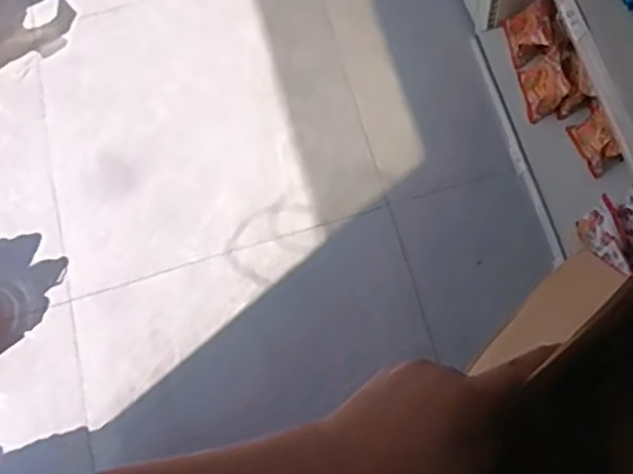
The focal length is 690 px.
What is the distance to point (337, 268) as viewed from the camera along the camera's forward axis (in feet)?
5.666

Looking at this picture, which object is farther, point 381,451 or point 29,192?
point 29,192

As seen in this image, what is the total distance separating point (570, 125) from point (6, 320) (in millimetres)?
1417

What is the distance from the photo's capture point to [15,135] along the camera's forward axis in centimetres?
191.6

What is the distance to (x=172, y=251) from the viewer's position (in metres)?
1.821

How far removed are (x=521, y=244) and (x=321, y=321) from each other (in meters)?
0.516

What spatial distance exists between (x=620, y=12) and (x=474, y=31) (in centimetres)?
65.0

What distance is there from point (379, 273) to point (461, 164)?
343 millimetres

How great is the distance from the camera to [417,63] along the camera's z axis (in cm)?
178.0

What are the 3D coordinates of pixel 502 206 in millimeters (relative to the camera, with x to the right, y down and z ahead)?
(459, -76, 1644)

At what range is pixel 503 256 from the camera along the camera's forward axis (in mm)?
1631

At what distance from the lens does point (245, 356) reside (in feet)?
5.535

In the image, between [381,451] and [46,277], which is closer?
[381,451]

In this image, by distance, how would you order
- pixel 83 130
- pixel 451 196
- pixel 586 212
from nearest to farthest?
pixel 586 212, pixel 451 196, pixel 83 130

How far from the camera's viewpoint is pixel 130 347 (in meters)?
1.635

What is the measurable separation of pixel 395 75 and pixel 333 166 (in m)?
0.296

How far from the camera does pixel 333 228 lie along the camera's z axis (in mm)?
1751

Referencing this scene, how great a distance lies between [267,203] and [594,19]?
94.7 centimetres

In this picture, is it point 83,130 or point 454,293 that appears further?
point 83,130

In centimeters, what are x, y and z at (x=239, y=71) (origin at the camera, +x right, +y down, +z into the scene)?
(-19.8, -44.9, 187.7)

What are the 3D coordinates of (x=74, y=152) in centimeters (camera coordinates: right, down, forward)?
(-61.3, -22.3, 186.5)

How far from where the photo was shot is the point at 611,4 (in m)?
1.128

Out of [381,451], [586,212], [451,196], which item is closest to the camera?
[381,451]
